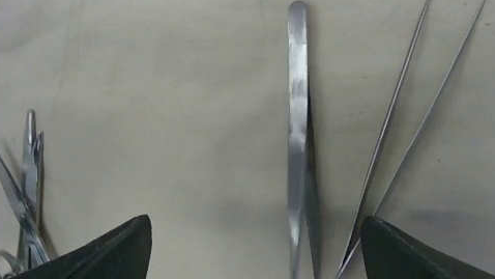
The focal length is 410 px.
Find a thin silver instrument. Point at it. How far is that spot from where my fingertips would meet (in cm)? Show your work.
Where the fingertips would meet: at (256, 226), depth ≈ 14.9 cm
Thin silver instrument: at (303, 201), depth ≈ 18.1 cm
Forward = object depth - fingertip depth = 18.1 - 14.9 = 3.2 cm
Right of the fingertips ≈ 2.1 cm
Down from the fingertips ≈ -0.7 cm
Straight-line distance = √(forward² + right² + down²) = √(3.2² + 2.1² + (-0.7)²) = 3.9 cm
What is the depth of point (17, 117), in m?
0.249
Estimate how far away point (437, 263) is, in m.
0.096
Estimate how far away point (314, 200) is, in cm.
17.8
